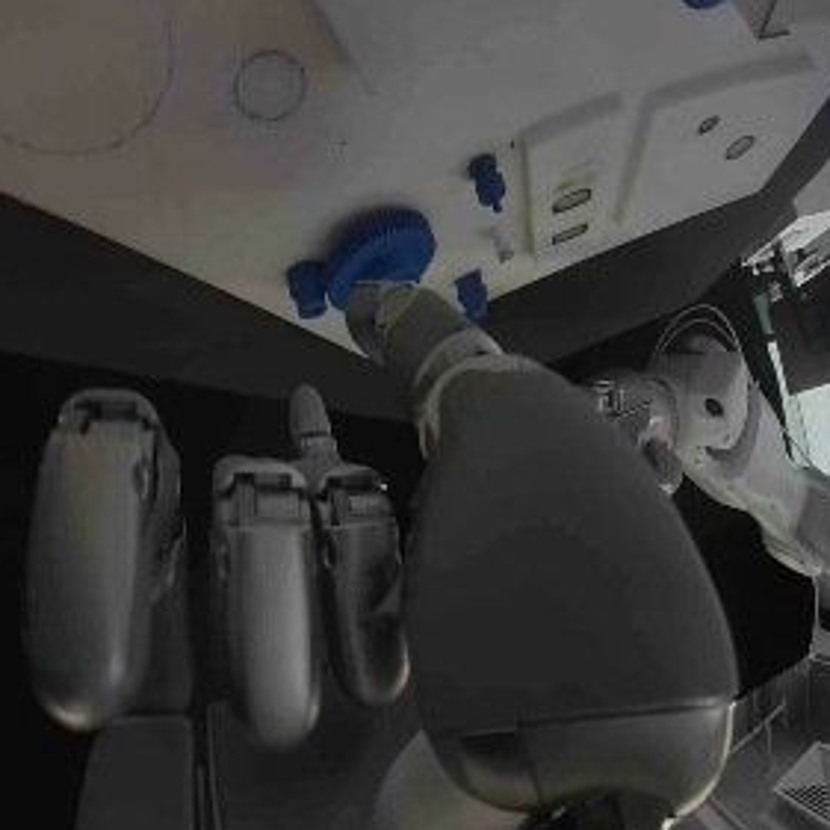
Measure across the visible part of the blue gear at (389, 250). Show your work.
Real span ≈ 5.4 cm
Opposite edges: (329, 272), (432, 235)
Span in the image = sqrt((432 - 329)^2 + (272 - 235)^2) = 109 px
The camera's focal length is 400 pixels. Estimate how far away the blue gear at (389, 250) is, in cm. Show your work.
Distance from the camera = focal length * real span / span in the image = 400 * 5.4 / 109 = 19.8 cm
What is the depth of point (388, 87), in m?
0.11
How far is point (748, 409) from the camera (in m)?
0.30
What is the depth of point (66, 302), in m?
0.15
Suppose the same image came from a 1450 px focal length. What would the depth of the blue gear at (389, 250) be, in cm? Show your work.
Distance from the camera = focal length * real span / span in the image = 1450 * 5.4 / 109 = 71.8 cm
